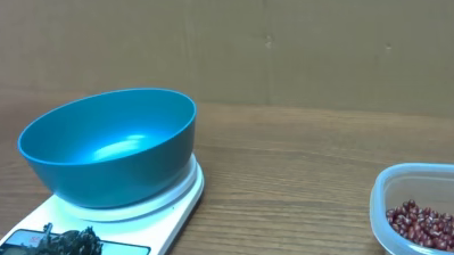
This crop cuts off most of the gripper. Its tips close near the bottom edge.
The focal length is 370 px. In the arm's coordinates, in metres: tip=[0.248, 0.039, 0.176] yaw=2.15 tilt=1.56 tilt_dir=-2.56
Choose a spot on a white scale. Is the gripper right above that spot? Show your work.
White scale: at (138, 229)
Where the gripper would land: below the picture
Gap right in the picture ~ -0.137 m
Gap up in the picture ~ 0.190 m
Picture right, in the arm's axes = (cos(yaw), sin(yaw)) = (cos(2.15), sin(2.15)) = (-0.547, 0.837)
Picture up, in the arm's axes = (-sin(yaw), cos(yaw)) = (-0.837, -0.547)
Move = gap right * picture right + gap up * picture up = -0.137 * (-0.547, 0.837) + 0.190 * (-0.837, -0.547) = (-0.084, -0.219) m
New position = tip + move = (0.248, 0.039) + (-0.084, -0.219) = (0.164, -0.180) m
Length of the move = sqrt((-0.084)**2 + (-0.219)**2) = 0.235 m
Lined up (within 0.02 m)? 0.235 >= 0.02, so no
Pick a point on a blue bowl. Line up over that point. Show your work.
Blue bowl: at (105, 149)
Where the gripper would land: below the picture
Gap right in the picture ~ -0.213 m
Gap up in the picture ~ 0.302 m
Picture right, in the arm's axes = (cos(yaw), sin(yaw)) = (cos(2.15), sin(2.15)) = (-0.547, 0.837)
Picture up, in the arm's axes = (-sin(yaw), cos(yaw)) = (-0.837, -0.547)
Move = gap right * picture right + gap up * picture up = -0.213 * (-0.547, 0.837) + 0.302 * (-0.837, -0.547) = (-0.136, -0.343) m
New position = tip + move = (0.248, 0.039) + (-0.136, -0.343) = (0.112, -0.304) m
Length of the move = sqrt((-0.136)**2 + (-0.343)**2) = 0.369 m
Lined up before the move (within 0.02 m)? 0.369 >= 0.02, so no
